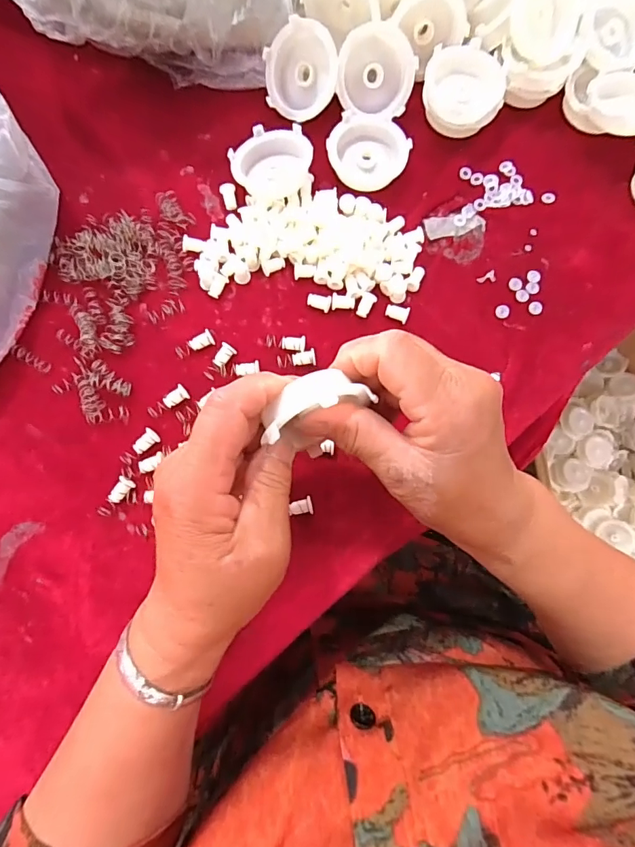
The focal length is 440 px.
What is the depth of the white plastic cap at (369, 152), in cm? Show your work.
Edge pixels: (326, 147), (412, 147)
True size ≈ 6.5 cm
Apparent size = 412 - 326 = 86 px
Depth = focal length × true size / apparent size = 440 × 6.5 / 86 = 33.3 cm
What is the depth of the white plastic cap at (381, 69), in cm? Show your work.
Edge pixels: (376, 21), (376, 115)
True size ≈ 7.0 cm
Apparent size = 115 - 21 = 94 px
Depth = focal length × true size / apparent size = 440 × 7.0 / 94 = 32.8 cm
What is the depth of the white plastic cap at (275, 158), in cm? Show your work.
Edge pixels: (228, 157), (313, 157)
True size ≈ 6.2 cm
Apparent size = 313 - 228 = 85 px
Depth = focal length × true size / apparent size = 440 × 6.2 / 85 = 32.1 cm
